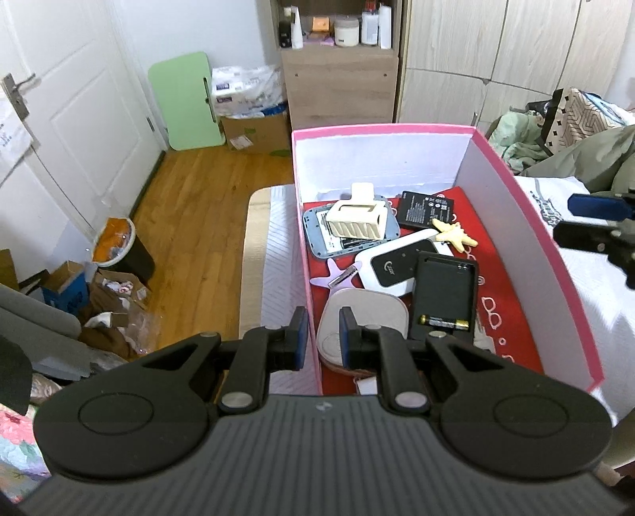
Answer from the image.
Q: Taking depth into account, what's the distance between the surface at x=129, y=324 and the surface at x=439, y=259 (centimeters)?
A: It's about 110.3 centimeters.
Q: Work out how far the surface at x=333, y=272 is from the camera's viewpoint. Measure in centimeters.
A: I'd estimate 29.0 centimeters.
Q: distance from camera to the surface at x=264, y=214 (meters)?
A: That's 0.357 meters.
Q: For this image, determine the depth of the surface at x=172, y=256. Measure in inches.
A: Its depth is about 47.5 inches.
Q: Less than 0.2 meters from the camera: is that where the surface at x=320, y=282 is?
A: no
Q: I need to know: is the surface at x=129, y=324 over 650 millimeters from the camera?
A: yes
